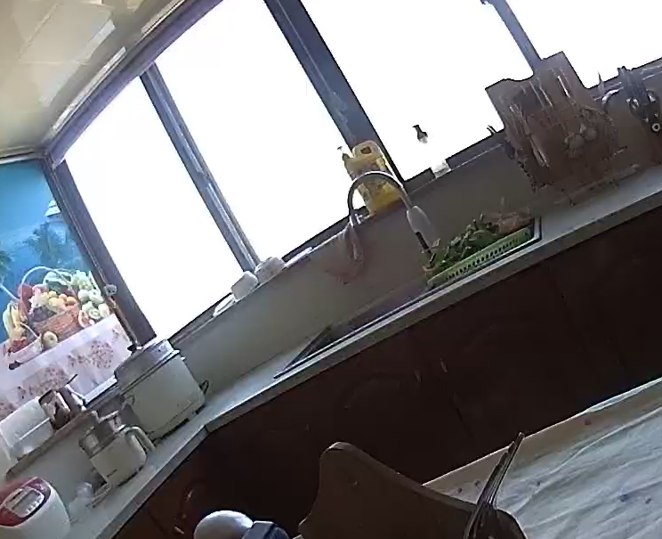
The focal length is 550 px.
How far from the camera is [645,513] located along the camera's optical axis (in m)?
0.30

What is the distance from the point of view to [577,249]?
1088 millimetres

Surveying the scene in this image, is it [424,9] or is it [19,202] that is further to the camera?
[19,202]

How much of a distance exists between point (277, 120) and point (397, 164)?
1.715 feet

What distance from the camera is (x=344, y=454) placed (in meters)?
0.22

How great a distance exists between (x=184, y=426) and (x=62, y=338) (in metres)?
0.74

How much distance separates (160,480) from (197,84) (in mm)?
1565

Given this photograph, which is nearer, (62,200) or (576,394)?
(576,394)

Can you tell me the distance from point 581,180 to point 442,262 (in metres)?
0.46

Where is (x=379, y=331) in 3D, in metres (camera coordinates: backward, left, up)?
(-1.289, -0.115, -0.147)

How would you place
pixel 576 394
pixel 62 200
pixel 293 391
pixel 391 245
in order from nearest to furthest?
pixel 576 394 → pixel 293 391 → pixel 391 245 → pixel 62 200

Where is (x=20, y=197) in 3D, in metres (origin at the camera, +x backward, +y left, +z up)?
(-2.216, 1.441, 0.392)

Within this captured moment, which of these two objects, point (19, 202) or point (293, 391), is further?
point (19, 202)

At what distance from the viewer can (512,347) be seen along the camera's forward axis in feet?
3.90

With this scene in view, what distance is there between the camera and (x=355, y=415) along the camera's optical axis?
4.485ft

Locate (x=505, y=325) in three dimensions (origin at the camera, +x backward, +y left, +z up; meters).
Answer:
(-1.183, -0.391, -0.123)

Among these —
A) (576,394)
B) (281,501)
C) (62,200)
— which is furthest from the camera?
(62,200)

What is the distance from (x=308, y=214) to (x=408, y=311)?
962 mm

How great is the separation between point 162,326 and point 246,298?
24.86 inches

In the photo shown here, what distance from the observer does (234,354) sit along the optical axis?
6.989ft

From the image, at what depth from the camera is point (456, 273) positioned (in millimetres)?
1311

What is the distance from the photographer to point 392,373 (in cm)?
130.5

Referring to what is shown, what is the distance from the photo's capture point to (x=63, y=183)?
2.44 metres
